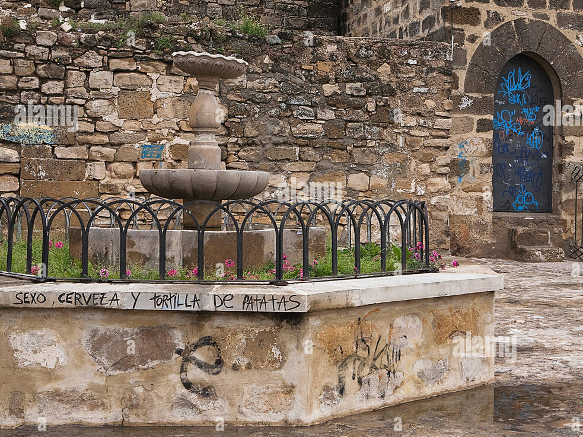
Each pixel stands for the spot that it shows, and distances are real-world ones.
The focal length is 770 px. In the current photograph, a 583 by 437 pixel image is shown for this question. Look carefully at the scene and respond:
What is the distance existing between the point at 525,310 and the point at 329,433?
11.8 feet

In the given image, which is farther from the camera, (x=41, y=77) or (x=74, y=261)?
(x=41, y=77)

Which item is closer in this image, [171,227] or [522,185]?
[171,227]

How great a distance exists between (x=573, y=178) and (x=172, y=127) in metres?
5.35

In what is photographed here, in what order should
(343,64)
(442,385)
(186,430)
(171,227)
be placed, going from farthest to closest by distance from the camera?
(343,64)
(171,227)
(442,385)
(186,430)

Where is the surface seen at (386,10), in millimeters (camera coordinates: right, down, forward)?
(1376, -2989, 11106)

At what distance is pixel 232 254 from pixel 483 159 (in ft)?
20.1

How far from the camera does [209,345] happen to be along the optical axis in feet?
12.4

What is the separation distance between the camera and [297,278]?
4.21 m

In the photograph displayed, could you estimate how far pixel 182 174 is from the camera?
4.69m

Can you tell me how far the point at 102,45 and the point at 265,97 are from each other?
1887 mm

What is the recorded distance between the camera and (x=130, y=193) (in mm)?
8545

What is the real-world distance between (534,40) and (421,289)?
6.78 meters

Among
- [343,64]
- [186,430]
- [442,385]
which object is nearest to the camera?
[186,430]

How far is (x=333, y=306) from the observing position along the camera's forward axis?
12.4 ft

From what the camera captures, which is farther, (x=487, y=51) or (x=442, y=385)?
(x=487, y=51)

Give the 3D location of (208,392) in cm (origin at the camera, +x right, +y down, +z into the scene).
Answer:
(-40, 85, 377)

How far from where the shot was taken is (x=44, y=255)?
4078 millimetres

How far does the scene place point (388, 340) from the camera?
161 inches

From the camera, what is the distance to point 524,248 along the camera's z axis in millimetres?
9806

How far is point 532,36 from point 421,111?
187 cm

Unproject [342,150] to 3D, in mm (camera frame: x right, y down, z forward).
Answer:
(612, -811, 9257)

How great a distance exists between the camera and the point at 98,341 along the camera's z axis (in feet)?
12.4
